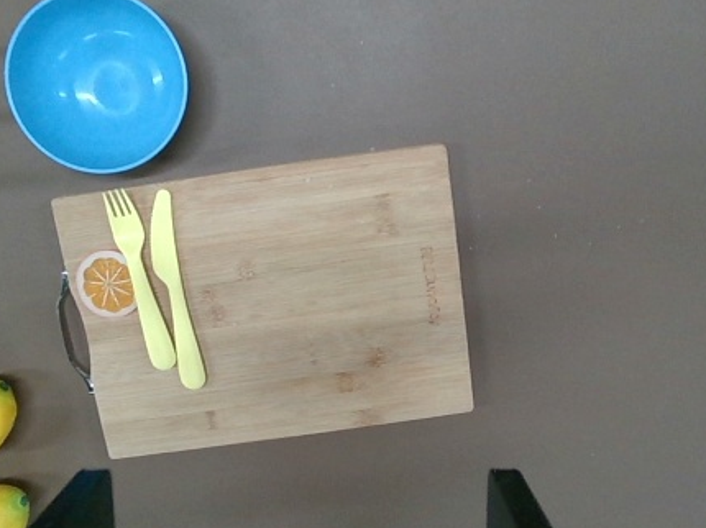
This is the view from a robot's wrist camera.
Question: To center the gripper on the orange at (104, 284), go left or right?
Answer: Left

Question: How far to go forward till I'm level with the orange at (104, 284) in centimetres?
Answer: ~36.8 cm

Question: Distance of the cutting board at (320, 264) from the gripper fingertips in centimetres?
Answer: ~37.3 cm

